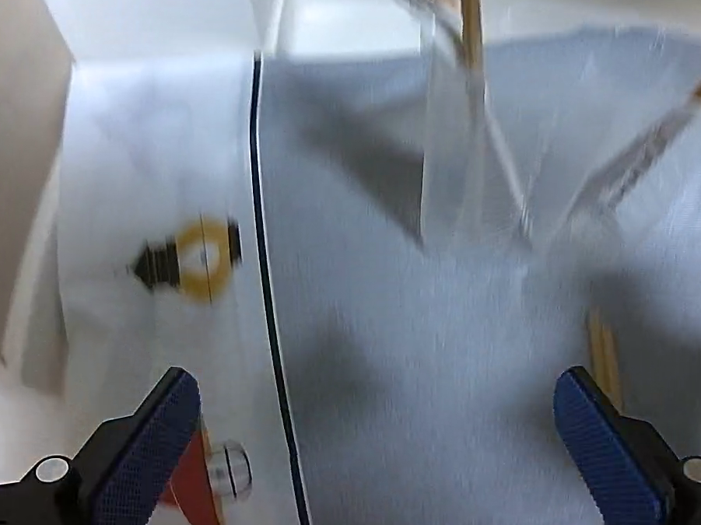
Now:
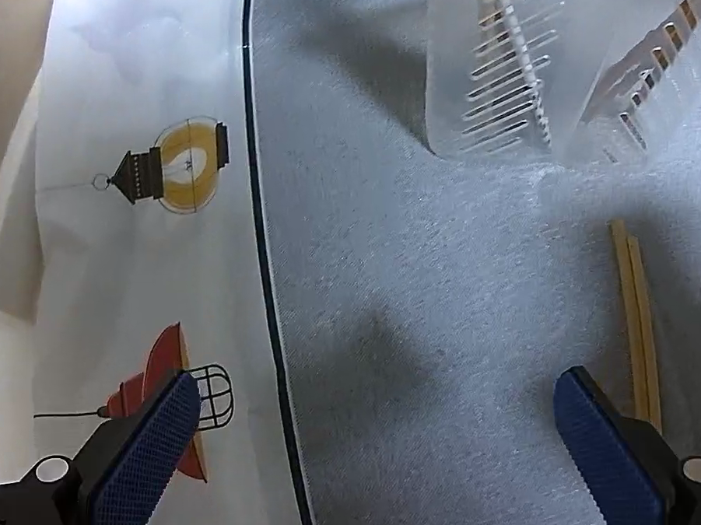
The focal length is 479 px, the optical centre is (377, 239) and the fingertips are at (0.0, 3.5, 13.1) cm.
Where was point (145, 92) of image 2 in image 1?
[159, 185]
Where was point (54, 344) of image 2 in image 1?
[81, 420]
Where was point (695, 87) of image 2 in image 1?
[676, 179]
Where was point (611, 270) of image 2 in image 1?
[587, 357]
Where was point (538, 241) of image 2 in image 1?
[522, 333]
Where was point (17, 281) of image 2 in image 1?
[45, 362]
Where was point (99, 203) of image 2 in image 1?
[119, 291]
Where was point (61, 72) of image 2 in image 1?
[79, 162]
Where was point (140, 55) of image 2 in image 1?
[154, 148]
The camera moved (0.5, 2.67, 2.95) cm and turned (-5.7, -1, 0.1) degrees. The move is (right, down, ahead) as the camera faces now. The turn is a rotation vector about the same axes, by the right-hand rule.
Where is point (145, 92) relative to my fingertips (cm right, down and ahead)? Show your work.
Same point in image 1: (159, 185)
Lens distortion: too large to triangulate
Depth: about 26.8 cm
Right of the camera: about -14.7 cm
Down from the camera: about -9.3 cm
From the fingertips = (right, down, depth) - fingertips = (-14.7, -9.3, 26.8) - (0.0, 3.5, 13.1) = (-14.7, -12.8, 13.7) cm
Would closing now pinch that exact spot? no
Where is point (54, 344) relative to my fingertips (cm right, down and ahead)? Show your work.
Same point in image 1: (81, 420)
Lens distortion: large, but it mostly cancels out here
Without the rotation = (81, 420) rotated by (5.7, 1, -0.1) degrees = (102, 366)
Shift in x = 102 - 54 = 48 px
Pixels from centre = 102 - 377 = -275 px
Depth = (focal length * move right - pixels from centre * move ahead) / shift = (479 * 0.5 - (-275) * 2.95) / 48 = (239.5 - (-811.25)) / 48 = 1050.75 / 48 = 21.9 cm
Right of the camera: about -18.1 cm
Down from the camera: about 5.8 cm
From the fingertips = (right, down, depth) - fingertips = (-18.1, 5.8, 21.9) - (0.0, 3.5, 13.1) = (-18.1, 2.3, 8.8) cm
Would closing now pinch that exact spot? no
